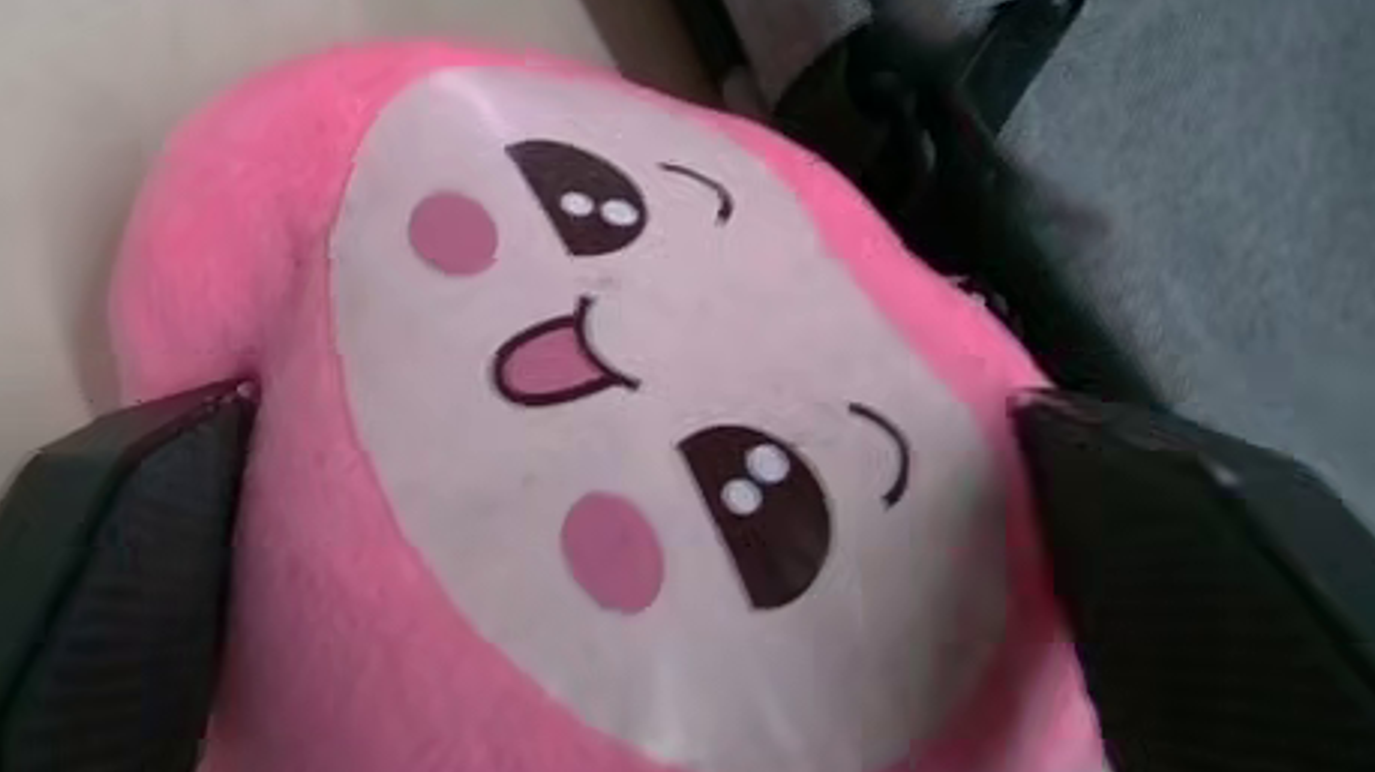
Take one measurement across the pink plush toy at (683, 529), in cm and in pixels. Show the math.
Actual size ≈ 6.4 cm
Endpoints: (237, 598), (1023, 478)
Size in pixels = sqrt((1023 - 237)^2 + (598 - 478)^2) = 795 px
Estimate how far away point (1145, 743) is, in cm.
8.0
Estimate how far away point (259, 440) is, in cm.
9.2
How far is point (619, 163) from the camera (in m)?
0.11
